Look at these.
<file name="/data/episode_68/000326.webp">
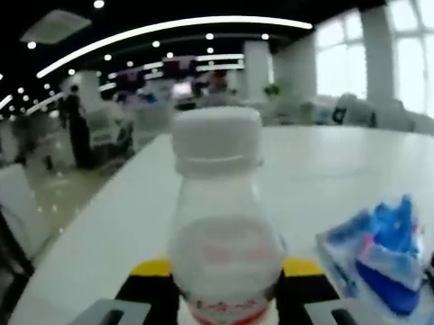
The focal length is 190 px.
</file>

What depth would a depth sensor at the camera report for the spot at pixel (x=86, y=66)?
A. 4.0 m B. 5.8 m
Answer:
A
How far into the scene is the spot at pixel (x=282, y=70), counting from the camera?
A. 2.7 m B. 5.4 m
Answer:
B
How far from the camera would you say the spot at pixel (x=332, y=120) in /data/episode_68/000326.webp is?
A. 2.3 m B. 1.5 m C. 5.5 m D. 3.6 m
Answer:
A
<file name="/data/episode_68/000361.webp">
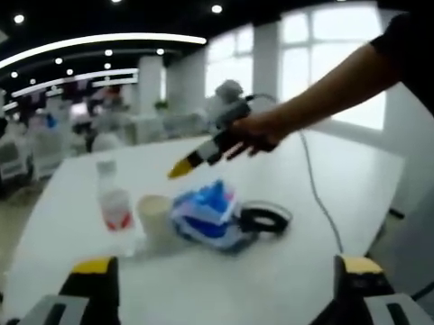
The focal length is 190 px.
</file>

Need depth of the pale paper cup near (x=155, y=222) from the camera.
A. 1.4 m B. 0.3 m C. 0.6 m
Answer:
B
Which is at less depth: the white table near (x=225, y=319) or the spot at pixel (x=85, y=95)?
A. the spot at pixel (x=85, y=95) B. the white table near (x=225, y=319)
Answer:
B
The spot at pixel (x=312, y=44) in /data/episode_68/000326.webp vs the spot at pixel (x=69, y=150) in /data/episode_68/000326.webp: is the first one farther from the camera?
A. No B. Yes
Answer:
B
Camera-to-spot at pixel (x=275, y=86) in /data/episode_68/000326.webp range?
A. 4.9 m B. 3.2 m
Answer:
B
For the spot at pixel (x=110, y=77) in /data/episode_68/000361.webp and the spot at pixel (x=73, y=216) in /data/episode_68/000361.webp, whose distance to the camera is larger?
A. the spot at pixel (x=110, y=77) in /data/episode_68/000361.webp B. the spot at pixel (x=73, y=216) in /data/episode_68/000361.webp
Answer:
A
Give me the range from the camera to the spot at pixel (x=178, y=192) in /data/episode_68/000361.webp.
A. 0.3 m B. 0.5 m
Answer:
B
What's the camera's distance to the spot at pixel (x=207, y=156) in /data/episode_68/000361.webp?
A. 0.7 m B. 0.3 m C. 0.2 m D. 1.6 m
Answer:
B
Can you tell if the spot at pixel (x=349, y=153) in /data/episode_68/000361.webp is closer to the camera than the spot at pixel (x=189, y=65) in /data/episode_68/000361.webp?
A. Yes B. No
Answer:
A
